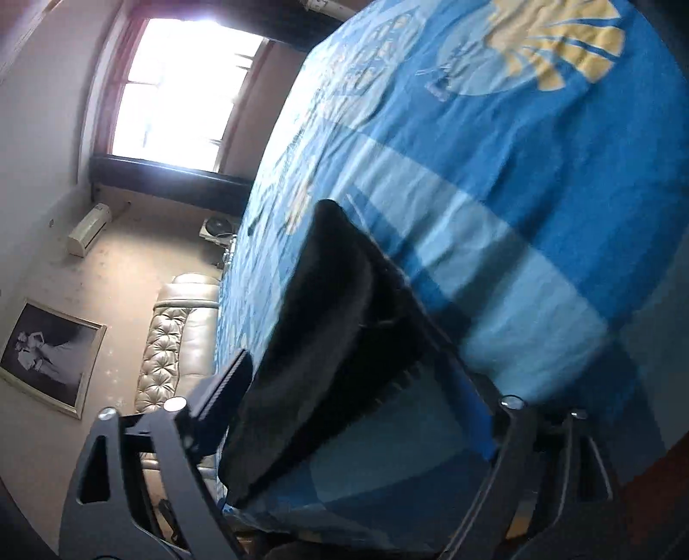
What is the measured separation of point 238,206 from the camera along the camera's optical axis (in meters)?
3.00

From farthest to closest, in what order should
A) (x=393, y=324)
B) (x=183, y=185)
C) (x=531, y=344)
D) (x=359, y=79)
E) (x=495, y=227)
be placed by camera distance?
(x=183, y=185) > (x=359, y=79) > (x=393, y=324) > (x=495, y=227) > (x=531, y=344)

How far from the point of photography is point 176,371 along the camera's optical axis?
4.610 feet

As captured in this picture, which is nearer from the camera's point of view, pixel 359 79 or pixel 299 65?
pixel 359 79

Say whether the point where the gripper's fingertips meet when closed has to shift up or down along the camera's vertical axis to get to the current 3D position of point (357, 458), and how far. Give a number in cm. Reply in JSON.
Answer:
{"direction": "down", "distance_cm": 8.6}

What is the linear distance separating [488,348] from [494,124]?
11.2 centimetres

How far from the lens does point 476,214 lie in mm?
114

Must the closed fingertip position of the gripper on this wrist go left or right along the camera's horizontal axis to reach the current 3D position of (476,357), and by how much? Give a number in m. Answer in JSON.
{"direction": "right", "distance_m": 0.057}

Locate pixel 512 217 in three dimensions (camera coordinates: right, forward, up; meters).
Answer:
(0.072, 0.096, 0.027)

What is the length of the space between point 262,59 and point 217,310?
2736 millimetres

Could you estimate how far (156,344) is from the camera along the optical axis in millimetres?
1507

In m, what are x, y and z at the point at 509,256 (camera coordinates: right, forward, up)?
(0.069, 0.096, 0.010)

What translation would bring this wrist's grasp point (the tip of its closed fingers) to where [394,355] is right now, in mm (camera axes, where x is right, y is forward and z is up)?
(26, 13, -6)

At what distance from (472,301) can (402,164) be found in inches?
4.50

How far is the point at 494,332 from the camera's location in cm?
9.8

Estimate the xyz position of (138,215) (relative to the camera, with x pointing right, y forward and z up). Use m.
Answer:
(-2.733, 2.634, 0.850)

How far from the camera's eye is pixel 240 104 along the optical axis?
94.80 inches

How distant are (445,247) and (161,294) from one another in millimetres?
2345

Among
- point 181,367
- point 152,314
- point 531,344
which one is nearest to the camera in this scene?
point 531,344

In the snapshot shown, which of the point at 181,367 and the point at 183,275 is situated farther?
the point at 183,275

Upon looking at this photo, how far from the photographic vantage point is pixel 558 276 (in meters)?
0.07

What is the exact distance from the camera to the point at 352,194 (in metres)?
0.24

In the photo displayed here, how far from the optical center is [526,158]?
8.9 centimetres

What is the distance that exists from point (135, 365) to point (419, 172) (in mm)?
2223

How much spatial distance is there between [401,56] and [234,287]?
1045 mm

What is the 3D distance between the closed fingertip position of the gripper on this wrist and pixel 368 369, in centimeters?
3.0
